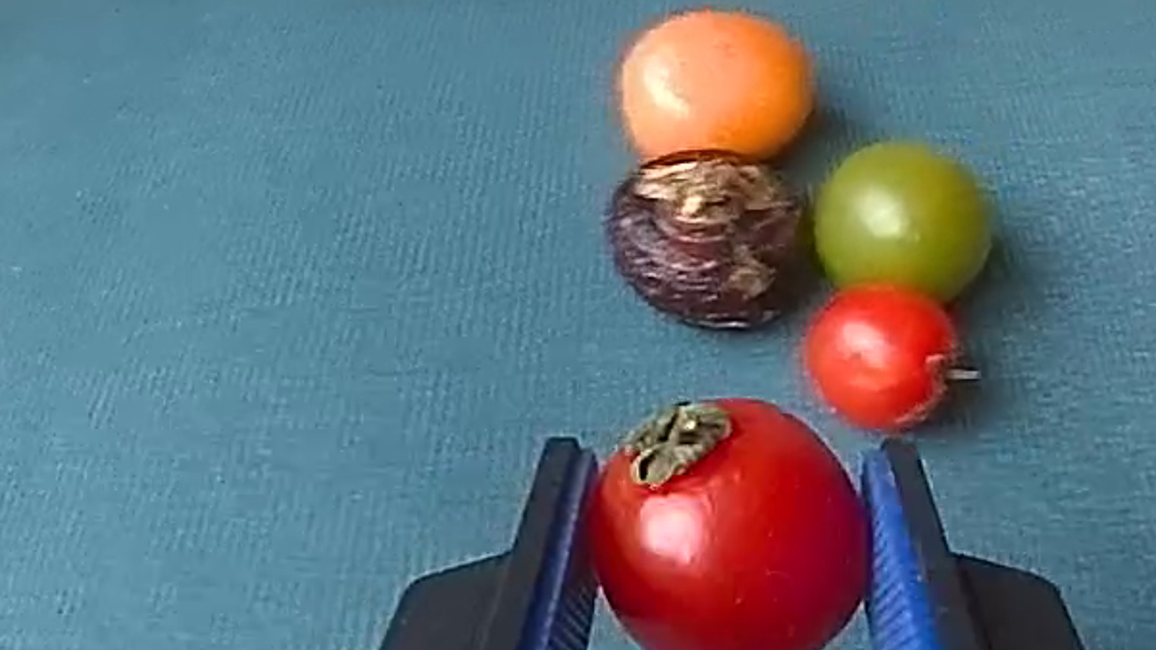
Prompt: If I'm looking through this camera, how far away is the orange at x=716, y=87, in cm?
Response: 25

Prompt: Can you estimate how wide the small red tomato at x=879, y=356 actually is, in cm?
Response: 3

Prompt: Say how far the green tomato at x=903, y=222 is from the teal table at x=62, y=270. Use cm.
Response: 18

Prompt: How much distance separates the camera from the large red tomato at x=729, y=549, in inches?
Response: 4

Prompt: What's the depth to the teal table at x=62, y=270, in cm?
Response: 24

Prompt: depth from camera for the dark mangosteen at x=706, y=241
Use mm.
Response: 227

